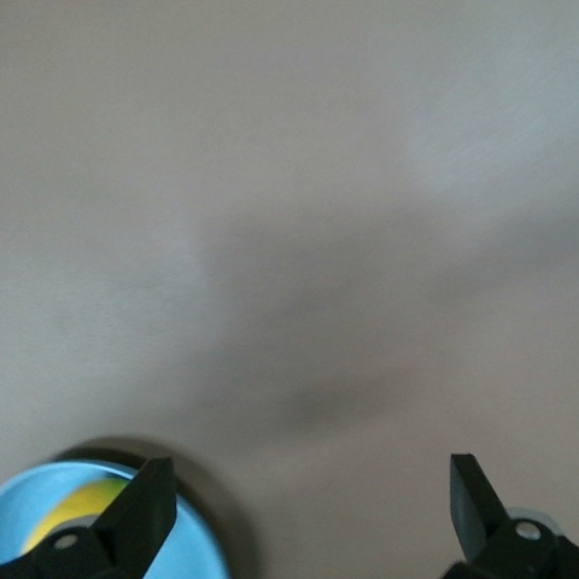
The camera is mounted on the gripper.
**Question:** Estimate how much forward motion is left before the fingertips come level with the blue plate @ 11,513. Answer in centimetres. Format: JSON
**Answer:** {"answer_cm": 15.0}

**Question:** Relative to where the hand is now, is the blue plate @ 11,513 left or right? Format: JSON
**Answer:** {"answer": "left"}

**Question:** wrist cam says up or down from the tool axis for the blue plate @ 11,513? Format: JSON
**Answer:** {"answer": "down"}

